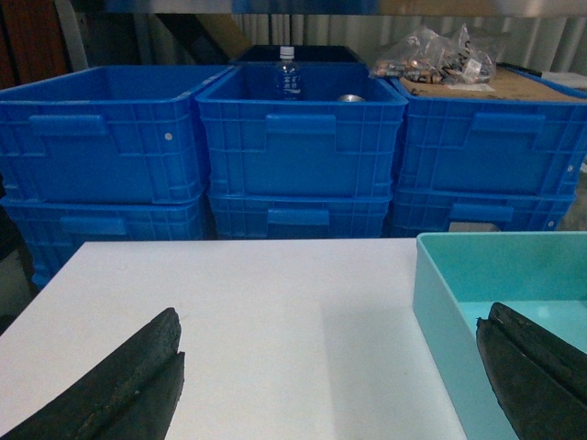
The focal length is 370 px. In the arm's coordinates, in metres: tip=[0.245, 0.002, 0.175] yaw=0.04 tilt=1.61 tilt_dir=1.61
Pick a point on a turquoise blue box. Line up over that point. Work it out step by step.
Turquoise blue box: pixel (533, 272)
Spot straight below the gripper: below the picture
Error right in the picture ≈ 0.271 m
Error up in the picture ≈ 0.290 m
Picture right, in the arm's axes = (cos(yaw), sin(yaw)) = (cos(0.04), sin(0.04)) = (0.999, 0.040)
Picture up, in the arm's axes = (-sin(yaw), cos(yaw)) = (-0.040, 0.999)
Move = error right × picture right + error up × picture up = 0.271 × (0.999, 0.040) + 0.290 × (-0.040, 0.999) = (0.259, 0.301) m
Goal = tip + move = (0.245, 0.002) + (0.259, 0.301) = (0.504, 0.303) m
Distance to move = √(0.259² + 0.301²) = 0.397 m
Lined up to begin with (within 0.02 m)? 0.397 ≥ 0.02, so no
